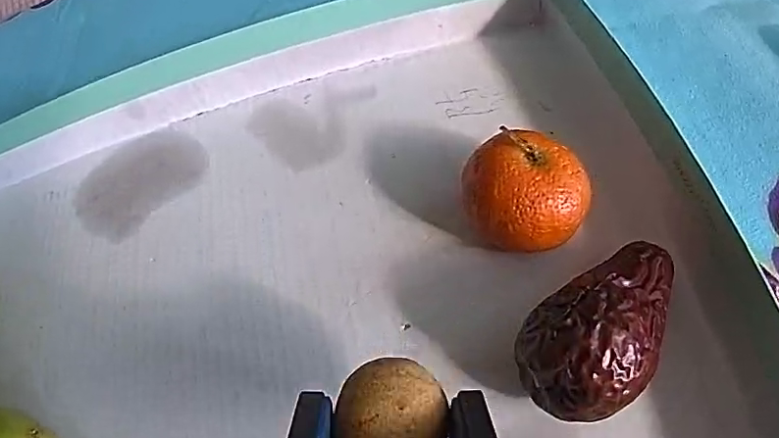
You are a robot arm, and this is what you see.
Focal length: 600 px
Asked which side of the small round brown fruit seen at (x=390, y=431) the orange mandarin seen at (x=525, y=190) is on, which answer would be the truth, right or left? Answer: right
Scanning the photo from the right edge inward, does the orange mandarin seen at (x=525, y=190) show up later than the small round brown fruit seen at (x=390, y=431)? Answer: no
